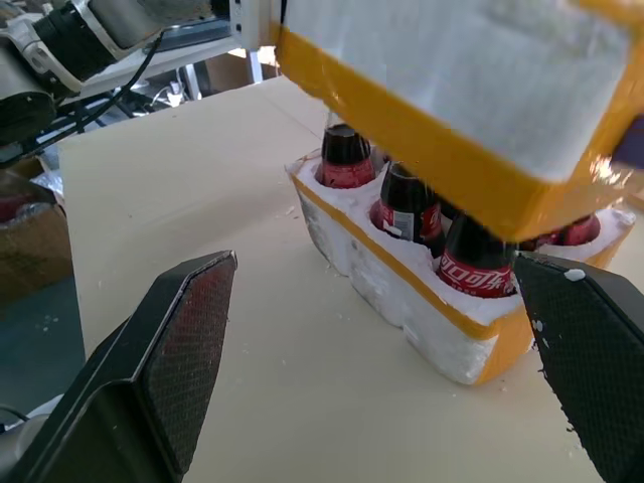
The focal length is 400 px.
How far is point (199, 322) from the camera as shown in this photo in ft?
0.253

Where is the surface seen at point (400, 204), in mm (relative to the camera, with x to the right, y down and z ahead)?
(63, -27, 302)

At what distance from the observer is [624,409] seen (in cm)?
6.4

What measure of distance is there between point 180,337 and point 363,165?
1.050ft

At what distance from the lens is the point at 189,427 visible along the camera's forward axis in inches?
2.80

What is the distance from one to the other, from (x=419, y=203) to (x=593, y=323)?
0.232m

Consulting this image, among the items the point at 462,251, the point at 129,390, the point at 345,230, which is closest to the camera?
the point at 129,390

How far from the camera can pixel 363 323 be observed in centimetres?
37.2

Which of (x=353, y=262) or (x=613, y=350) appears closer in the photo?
(x=613, y=350)

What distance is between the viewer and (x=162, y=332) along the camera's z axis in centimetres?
6.4

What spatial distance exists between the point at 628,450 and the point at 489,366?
0.241 m

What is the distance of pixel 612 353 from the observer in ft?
0.217

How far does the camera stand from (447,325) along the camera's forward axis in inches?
10.37

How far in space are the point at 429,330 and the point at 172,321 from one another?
0.253m

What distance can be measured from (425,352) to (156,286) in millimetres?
279

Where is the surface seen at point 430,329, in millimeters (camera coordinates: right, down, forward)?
(81, 64, 288)

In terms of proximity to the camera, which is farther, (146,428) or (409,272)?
(409,272)

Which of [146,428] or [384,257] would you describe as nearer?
[146,428]

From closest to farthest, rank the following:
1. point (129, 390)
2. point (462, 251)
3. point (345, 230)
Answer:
point (129, 390) → point (462, 251) → point (345, 230)

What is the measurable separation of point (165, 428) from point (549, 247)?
0.293m

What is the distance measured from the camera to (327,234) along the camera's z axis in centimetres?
38.6

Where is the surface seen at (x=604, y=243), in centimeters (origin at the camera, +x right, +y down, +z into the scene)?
(20.8, 0.2, 28.5)

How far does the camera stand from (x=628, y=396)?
2.53 inches
